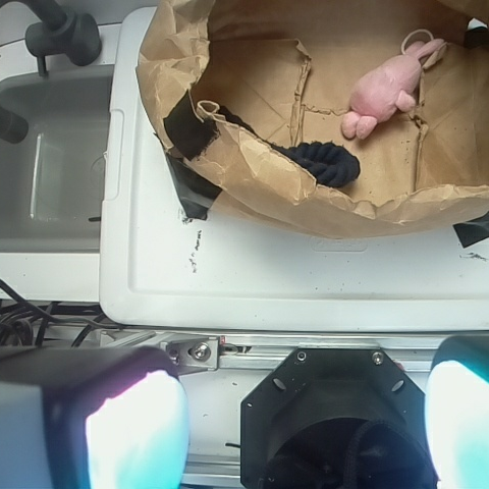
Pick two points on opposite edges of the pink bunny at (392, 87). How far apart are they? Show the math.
True span: about 4.3 cm
Endpoints: (379, 66), (408, 111)
Span in pixels = sqrt((408 - 379)^2 + (111 - 66)^2) = 54 px
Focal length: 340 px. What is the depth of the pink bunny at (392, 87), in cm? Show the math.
Depth = focal length * true span / span in pixels = 340 * 4.3 / 54 = 27.1 cm
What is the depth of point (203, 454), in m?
0.285
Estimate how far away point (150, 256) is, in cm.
29.2
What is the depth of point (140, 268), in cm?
29.2
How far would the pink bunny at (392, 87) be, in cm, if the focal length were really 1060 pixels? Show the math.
Depth = focal length * true span / span in pixels = 1060 * 4.3 / 54 = 84.4 cm
